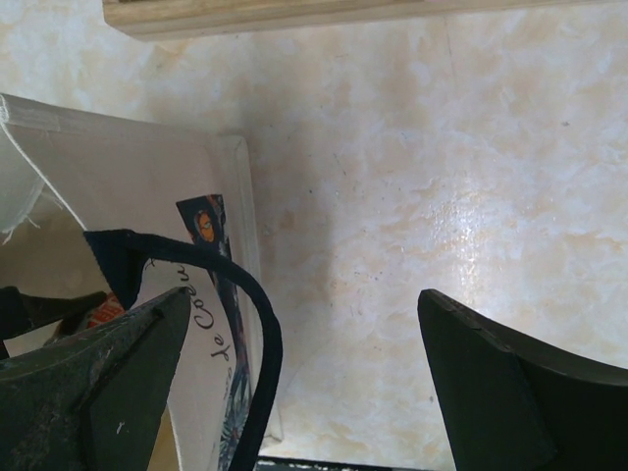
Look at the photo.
What distance lies between the canvas bag @ (140, 177) and the tips of the gripper in centimeters? Just the number. 14.8
